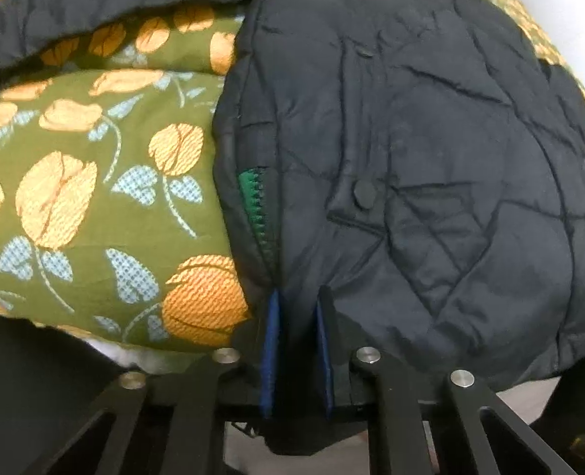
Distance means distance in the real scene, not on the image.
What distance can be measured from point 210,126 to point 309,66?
0.055 metres

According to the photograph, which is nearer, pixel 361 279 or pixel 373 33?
pixel 361 279

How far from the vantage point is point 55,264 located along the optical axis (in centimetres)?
9.7

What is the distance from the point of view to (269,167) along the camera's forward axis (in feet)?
0.347

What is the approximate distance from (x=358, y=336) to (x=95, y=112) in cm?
15.1

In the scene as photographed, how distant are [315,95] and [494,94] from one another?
139mm

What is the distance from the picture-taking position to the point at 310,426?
0.330 ft

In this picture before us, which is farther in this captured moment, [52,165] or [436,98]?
[436,98]

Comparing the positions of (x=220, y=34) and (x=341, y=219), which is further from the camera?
(x=220, y=34)

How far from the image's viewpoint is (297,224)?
101mm

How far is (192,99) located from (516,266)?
16.9cm

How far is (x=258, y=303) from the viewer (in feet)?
0.337

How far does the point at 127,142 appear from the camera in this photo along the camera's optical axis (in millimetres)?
112

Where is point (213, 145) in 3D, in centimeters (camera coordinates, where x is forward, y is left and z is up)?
(11.7, 3.2, 3.7)

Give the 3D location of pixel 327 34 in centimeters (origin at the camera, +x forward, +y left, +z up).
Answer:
(13.9, -1.9, 11.0)

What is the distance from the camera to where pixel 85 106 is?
119 millimetres

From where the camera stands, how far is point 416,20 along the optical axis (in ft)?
0.560

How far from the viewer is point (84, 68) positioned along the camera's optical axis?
13.1 cm

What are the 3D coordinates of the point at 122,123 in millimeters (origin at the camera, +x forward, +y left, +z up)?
(116, 77, 51)

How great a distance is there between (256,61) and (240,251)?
9.0 cm

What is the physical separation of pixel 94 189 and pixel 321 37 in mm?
134
